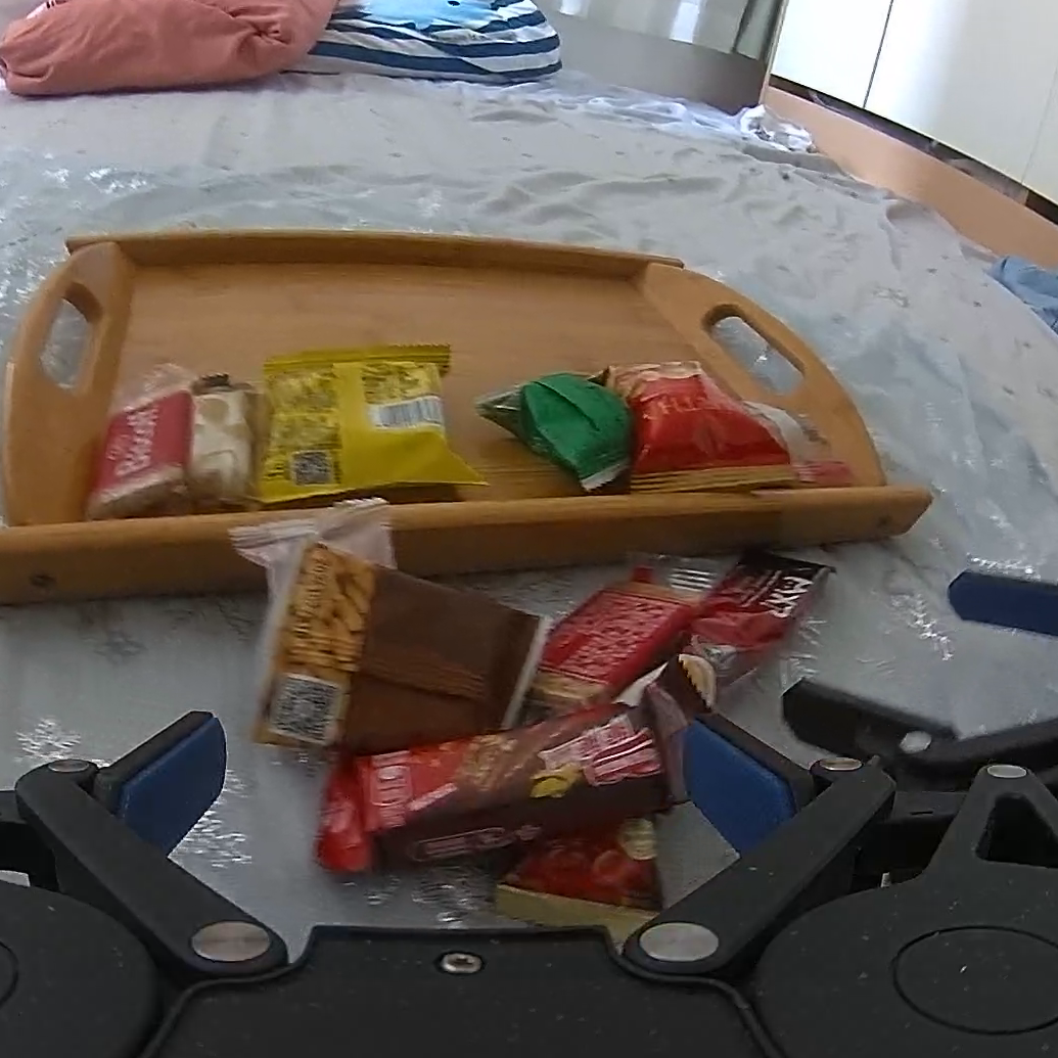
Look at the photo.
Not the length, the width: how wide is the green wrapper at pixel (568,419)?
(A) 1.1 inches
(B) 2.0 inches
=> (B)
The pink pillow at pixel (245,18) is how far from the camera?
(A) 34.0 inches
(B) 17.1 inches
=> (A)
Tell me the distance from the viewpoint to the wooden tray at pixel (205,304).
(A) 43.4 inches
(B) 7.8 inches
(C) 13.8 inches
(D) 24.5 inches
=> (C)
